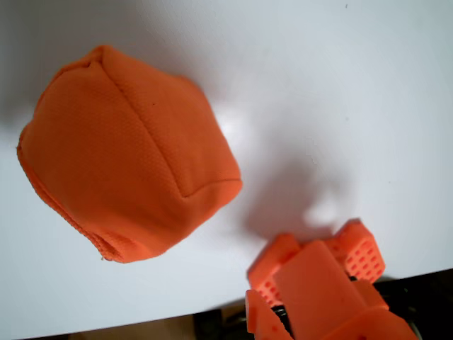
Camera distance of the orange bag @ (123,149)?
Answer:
It's 7 centimetres away.
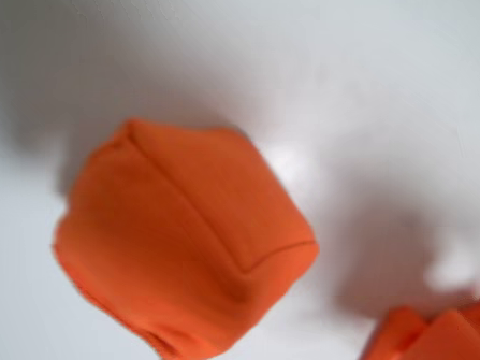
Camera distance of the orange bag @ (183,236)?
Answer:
It's 10 centimetres away.
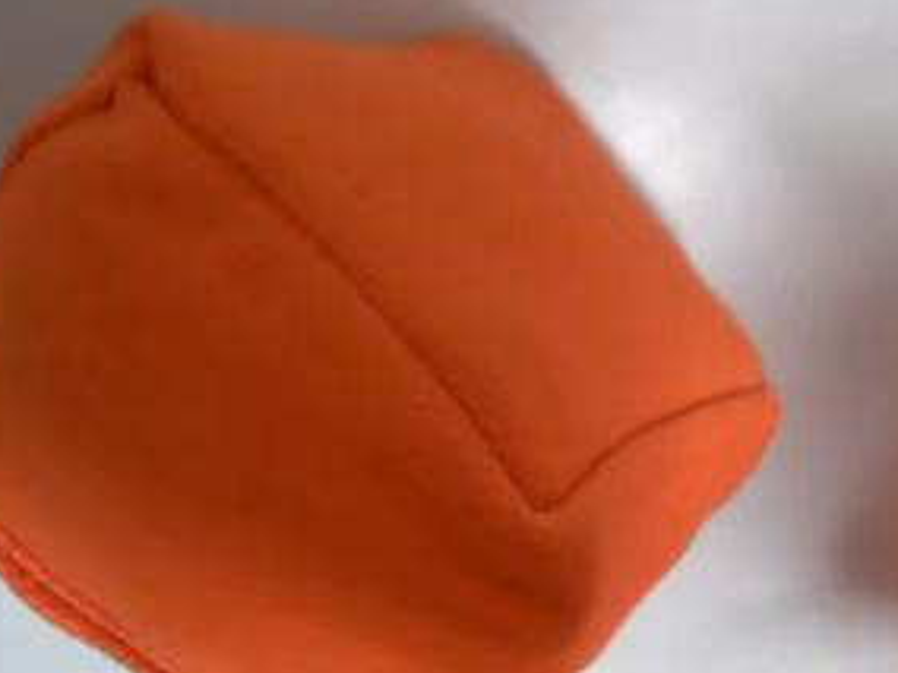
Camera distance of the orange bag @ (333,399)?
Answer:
It's 9 centimetres away.
